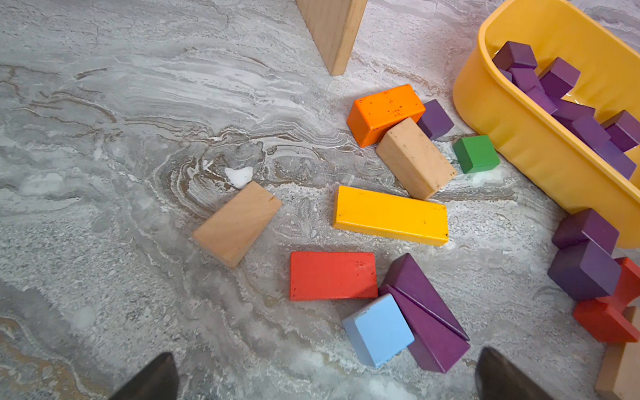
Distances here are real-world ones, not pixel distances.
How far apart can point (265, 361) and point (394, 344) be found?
8.2 centimetres

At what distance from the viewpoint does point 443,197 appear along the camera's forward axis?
26.7cm

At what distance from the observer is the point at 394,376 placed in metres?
0.207

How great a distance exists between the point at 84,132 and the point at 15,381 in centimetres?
15.1

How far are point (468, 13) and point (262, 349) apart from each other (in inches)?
16.48

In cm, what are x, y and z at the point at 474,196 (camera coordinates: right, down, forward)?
(14.0, -0.3, 27.3)

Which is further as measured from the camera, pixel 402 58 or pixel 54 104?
pixel 402 58

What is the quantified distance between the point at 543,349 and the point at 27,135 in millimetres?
409

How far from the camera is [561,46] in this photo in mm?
320

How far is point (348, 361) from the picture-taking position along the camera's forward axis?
8.10 inches

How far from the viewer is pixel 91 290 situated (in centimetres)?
19.5

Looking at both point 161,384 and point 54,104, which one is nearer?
point 161,384

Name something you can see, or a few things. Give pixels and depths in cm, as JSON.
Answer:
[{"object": "yellow-orange storage bin", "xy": [556, 159], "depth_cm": 24.9}]

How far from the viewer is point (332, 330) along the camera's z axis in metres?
0.211

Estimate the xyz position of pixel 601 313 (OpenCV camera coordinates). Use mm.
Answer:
(212, 80, 225)

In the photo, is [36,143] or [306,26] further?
[306,26]

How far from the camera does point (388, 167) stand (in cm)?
26.7

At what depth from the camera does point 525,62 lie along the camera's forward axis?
0.305 m
